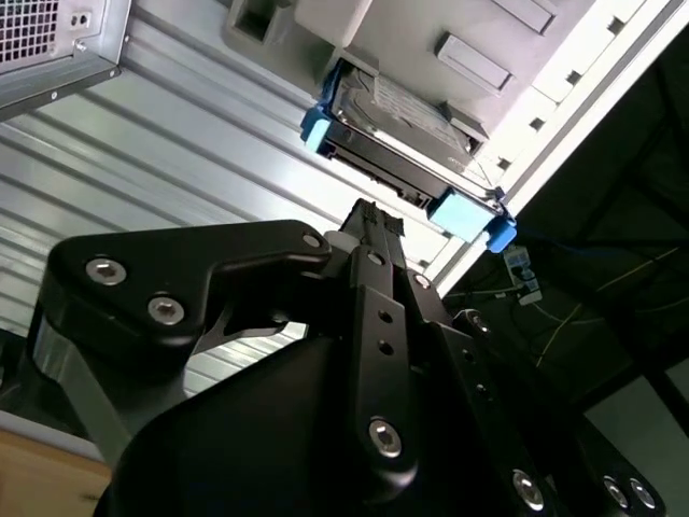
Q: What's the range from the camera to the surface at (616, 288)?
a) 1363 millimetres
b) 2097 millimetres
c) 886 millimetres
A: a) 1363 millimetres
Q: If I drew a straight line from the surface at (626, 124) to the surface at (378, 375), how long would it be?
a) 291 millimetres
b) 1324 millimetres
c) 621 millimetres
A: b) 1324 millimetres
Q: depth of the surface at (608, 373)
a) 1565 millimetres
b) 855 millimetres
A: a) 1565 millimetres
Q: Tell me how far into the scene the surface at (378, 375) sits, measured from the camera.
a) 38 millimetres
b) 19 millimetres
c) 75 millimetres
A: c) 75 millimetres
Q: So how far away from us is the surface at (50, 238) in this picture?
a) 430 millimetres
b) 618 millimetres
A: a) 430 millimetres
